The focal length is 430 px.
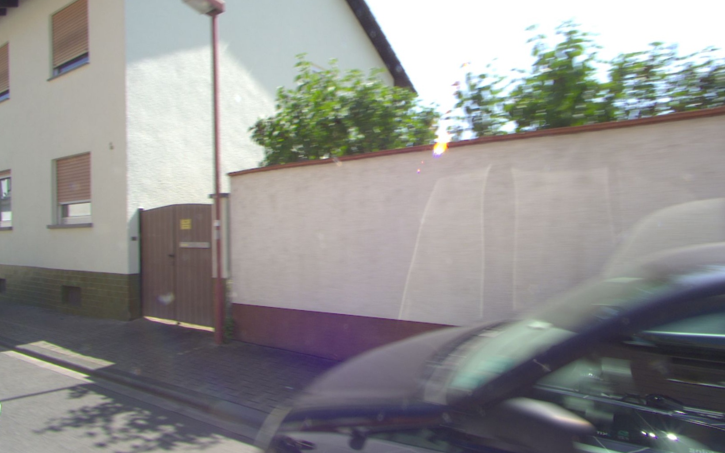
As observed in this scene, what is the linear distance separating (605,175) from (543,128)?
1.06 meters

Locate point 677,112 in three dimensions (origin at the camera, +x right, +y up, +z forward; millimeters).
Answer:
(2757, 953, 3668)

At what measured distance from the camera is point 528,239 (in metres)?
3.81

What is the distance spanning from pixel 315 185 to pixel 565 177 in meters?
2.74

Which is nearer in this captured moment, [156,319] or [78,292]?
[156,319]

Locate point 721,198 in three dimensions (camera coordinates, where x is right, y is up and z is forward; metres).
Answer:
(2.62, 0.20, 3.04)

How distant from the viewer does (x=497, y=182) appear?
4.00 m

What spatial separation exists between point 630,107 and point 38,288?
36.2 ft

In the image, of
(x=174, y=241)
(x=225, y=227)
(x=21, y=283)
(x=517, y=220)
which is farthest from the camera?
(x=21, y=283)

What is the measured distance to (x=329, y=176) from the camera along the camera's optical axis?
5.07 metres

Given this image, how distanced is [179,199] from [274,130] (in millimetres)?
3108

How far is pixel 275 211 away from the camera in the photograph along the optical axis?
5.51 meters

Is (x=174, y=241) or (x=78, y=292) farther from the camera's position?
(x=78, y=292)

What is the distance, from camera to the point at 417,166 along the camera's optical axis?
175 inches

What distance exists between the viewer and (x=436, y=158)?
14.2 feet

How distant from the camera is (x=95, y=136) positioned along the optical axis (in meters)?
8.06

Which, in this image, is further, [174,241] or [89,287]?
[89,287]

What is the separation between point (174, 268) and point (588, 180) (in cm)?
604

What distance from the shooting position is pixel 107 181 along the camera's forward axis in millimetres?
7802

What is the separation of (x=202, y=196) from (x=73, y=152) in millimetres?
2502

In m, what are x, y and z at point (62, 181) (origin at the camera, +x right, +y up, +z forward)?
(-5.92, 0.85, 8.93)

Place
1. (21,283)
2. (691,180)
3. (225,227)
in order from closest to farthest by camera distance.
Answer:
1. (691,180)
2. (225,227)
3. (21,283)

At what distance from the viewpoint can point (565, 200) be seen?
3639mm
